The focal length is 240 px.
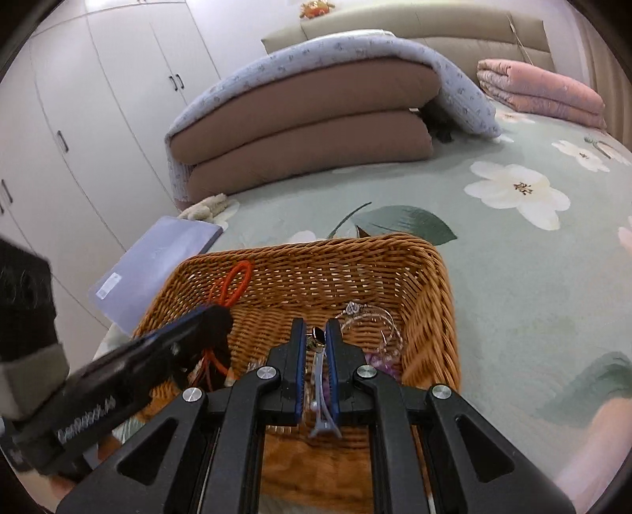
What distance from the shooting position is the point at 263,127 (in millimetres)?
435

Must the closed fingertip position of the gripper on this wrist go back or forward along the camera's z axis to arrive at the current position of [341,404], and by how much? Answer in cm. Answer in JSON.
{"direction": "back", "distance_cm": 6.3}

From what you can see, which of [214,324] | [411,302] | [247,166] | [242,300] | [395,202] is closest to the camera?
[214,324]

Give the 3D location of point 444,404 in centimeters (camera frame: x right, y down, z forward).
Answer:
(3.9, 4.2, 5.6)

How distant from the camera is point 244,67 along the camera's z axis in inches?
14.55

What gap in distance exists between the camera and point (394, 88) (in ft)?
1.115

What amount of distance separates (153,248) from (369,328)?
416 millimetres

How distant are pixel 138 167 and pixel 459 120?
1.349 meters

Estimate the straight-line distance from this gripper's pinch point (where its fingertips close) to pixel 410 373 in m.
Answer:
0.072

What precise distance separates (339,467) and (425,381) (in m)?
0.080

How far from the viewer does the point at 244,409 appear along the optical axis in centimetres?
5.8

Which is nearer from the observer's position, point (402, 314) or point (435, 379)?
point (435, 379)

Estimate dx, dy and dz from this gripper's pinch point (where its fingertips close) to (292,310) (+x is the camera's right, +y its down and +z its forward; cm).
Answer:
(-2.2, 0.9, 10.3)

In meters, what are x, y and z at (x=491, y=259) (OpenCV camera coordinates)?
(0.188, -0.005, 0.207)

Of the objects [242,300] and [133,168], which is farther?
[133,168]

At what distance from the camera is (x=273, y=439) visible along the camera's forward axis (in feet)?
0.482

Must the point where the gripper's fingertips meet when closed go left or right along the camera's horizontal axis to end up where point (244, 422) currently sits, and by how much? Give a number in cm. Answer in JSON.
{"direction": "left", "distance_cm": 2.0}

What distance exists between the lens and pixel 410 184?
1.159 feet

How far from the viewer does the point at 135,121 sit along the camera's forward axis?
856 millimetres

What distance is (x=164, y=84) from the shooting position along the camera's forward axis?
965mm

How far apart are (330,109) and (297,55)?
0.435 feet

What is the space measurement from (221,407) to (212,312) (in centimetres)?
6.5

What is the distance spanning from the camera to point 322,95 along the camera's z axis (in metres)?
0.373

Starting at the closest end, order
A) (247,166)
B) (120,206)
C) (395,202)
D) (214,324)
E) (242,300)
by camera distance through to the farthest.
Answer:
1. (214,324)
2. (242,300)
3. (395,202)
4. (247,166)
5. (120,206)

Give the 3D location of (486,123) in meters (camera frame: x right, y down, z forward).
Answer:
(0.361, -0.294, 0.351)

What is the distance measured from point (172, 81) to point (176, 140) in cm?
115.1

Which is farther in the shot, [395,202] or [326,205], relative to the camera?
[326,205]
